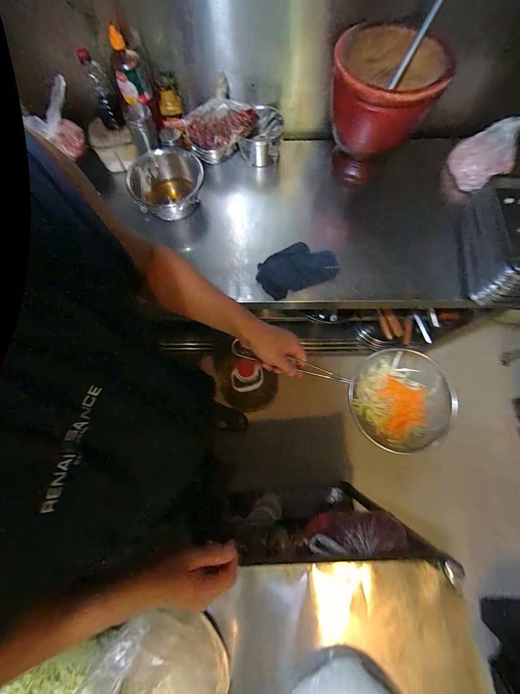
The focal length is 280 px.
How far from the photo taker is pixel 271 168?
0.867 meters

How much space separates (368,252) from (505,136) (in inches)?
21.99

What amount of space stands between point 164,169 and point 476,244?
90.3 centimetres

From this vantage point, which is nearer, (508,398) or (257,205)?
(257,205)

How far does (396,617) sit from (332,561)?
0.148 metres

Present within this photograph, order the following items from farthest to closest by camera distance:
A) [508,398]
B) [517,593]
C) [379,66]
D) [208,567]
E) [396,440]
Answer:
1. [508,398]
2. [517,593]
3. [379,66]
4. [396,440]
5. [208,567]

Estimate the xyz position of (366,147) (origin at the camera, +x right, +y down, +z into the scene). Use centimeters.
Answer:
(29.1, -54.4, 75.5)

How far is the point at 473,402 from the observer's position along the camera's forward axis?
1.539 meters

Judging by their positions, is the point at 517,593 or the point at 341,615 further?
the point at 517,593

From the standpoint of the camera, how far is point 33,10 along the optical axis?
0.620 m

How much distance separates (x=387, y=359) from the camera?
1.770 ft

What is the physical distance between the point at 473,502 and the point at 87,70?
223.9 centimetres

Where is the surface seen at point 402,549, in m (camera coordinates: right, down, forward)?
(0.350, 0.498, 0.679)

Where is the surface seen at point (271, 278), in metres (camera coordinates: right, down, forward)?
(0.031, -0.185, 0.748)

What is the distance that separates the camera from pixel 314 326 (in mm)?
1324

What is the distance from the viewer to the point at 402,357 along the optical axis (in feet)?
1.803

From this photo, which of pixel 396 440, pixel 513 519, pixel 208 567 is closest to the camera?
pixel 208 567

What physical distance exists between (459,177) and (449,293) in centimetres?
40.2

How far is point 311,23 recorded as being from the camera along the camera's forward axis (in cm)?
64.7

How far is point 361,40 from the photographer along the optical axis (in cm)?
66.8

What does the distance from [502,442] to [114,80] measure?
213.8 cm

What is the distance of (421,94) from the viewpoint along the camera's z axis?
59.6 centimetres

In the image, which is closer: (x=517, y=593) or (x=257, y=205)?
(x=257, y=205)
